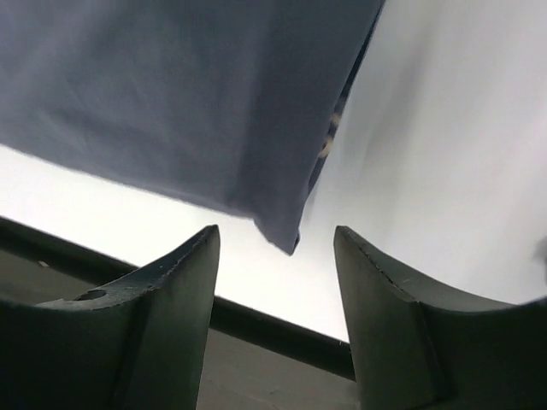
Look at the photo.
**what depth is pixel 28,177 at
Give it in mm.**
255 millimetres

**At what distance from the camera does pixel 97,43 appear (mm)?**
166 millimetres

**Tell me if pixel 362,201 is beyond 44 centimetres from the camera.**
nope

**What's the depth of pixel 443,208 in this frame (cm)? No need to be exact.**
18 centimetres

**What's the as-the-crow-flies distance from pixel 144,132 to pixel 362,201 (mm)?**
126 millimetres

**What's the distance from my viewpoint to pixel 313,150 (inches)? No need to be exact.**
6 inches

